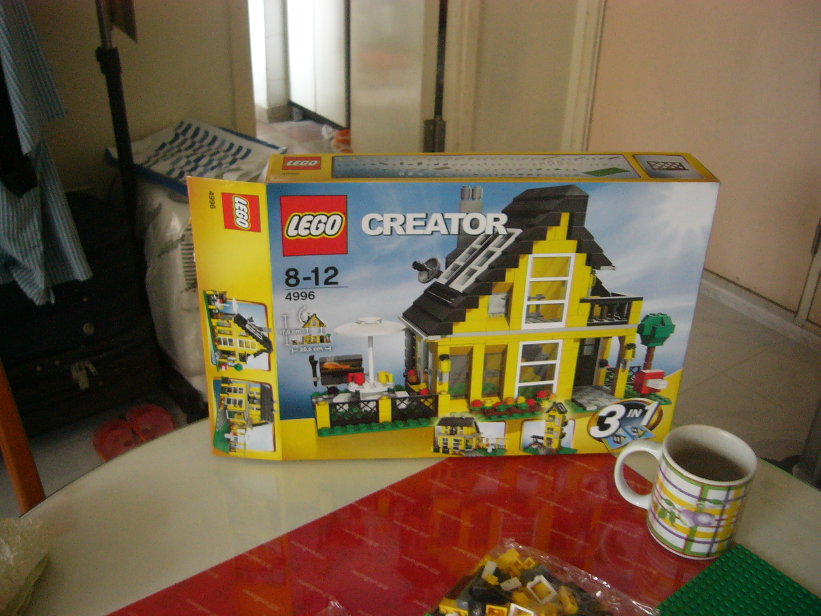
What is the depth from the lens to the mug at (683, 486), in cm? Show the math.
Opposite edges: (614, 472), (755, 472)
Physical size across the view ≈ 13.0 cm
Size in pixels = 755 - 614 = 141 px
Focal length ≈ 830 px
Distance = focal length * physical size / size in pixels = 830 * 13.0 / 141 = 76.5 cm
